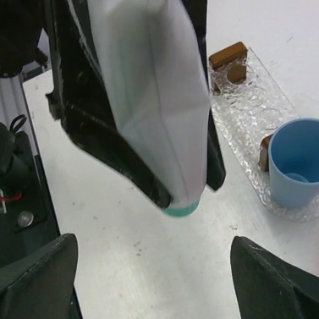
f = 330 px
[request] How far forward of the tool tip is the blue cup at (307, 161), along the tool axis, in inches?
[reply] ~10.4 inches
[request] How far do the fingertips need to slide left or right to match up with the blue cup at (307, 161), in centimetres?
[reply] 21.2 centimetres to the right
